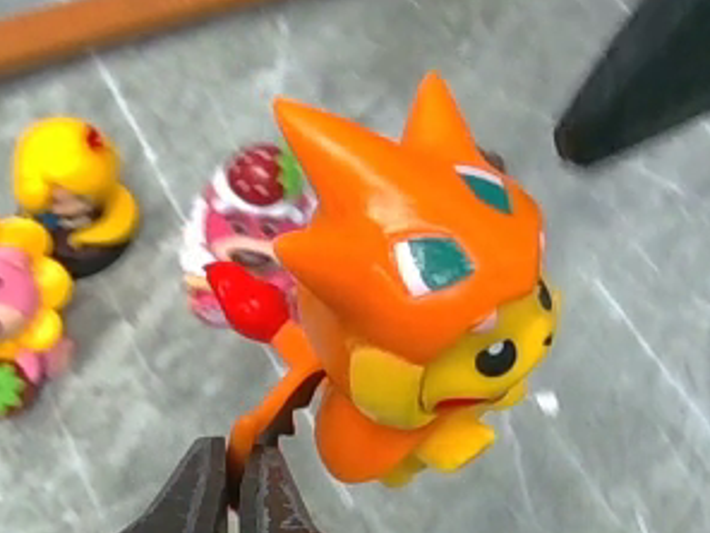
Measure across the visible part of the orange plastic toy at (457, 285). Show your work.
Real size ≈ 3.8 cm
Edge pixels: (282, 266), (556, 297)
Size in the image = √((556 − 282)² + (297 − 266)²) = 276 px
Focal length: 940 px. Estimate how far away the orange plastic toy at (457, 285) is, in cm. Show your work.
Depth = focal length × real size ÷ size in the image = 940 × 3.8 ÷ 276 = 12.9 cm
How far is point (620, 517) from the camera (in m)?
0.320
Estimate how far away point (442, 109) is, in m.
0.131
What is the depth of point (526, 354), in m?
0.129
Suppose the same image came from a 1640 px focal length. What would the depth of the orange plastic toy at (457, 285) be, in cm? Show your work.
Depth = focal length × real size ÷ size in the image = 1640 × 3.8 ÷ 276 = 22.6 cm
